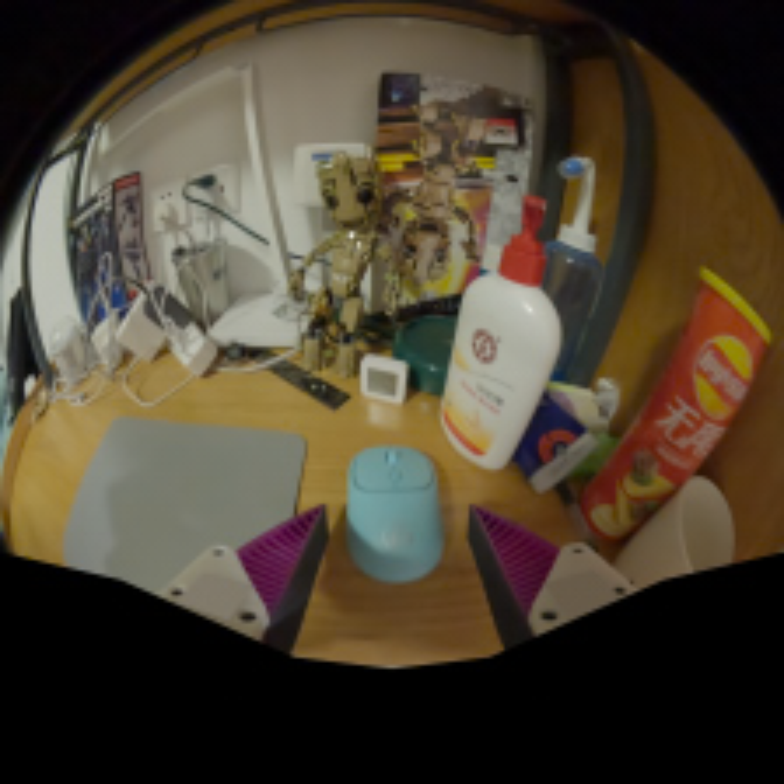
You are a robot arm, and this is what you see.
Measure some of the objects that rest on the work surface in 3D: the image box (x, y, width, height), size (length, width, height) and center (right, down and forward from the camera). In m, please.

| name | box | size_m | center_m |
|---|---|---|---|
| light blue computer mouse | [346, 444, 98, 140] | [0.101, 0.061, 0.025] | [0.001, 0.082, 0.199] |

